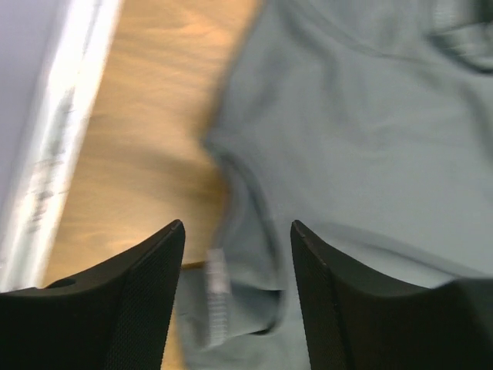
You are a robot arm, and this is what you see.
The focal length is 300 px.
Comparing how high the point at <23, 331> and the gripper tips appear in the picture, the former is lower.
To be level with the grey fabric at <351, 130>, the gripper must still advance 9.6 cm.
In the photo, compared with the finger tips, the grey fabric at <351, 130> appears higher.
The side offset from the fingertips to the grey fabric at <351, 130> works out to 8.4 cm to the right.
